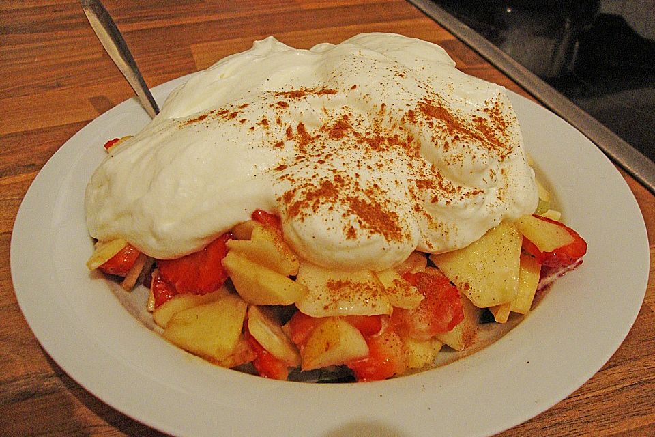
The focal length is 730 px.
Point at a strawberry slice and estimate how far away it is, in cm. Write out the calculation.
Location: (197, 268)
Opposite edges: (168, 282), (233, 237)
Size in pixels = √((233 − 168)² + (282 − 237)²) = 79 px
Physical size ≈ 2.9 cm
Depth = focal length × physical size ÷ size in pixels = 730 × 2.9 ÷ 79 = 26.8 cm
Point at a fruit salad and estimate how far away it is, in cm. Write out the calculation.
Location: (327, 211)
Opposite edges: (89, 214), (556, 211)
Size in pixels = √((556 − 89)² + (214 − 211)²) = 467 px
Physical size ≈ 17.4 cm
Depth = focal length × physical size ÷ size in pixels = 730 × 17.4 ÷ 467 = 27.2 cm
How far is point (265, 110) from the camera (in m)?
0.28
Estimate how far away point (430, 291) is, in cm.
26.8
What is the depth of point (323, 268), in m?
0.26
